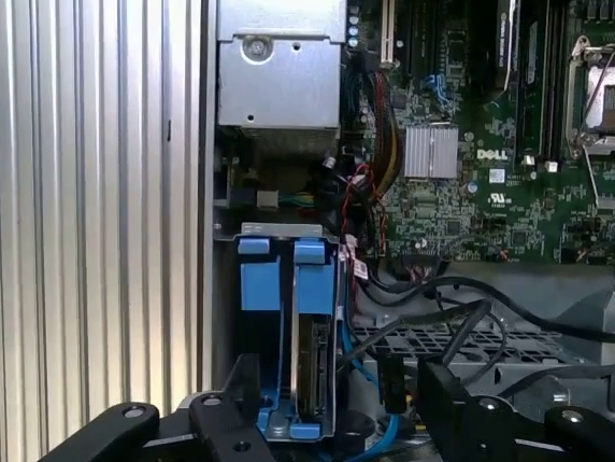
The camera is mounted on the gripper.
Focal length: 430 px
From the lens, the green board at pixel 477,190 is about 14.4 inches away.
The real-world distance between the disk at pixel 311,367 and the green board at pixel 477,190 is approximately 8.8 inches.
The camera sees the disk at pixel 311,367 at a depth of 9.4 inches.
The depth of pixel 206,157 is 8.5 inches.
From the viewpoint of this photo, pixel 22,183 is 15.1 inches away.
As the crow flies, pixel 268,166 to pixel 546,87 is 9.2 inches.
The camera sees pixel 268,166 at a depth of 14.2 inches.
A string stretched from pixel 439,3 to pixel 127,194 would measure 12.5 inches.
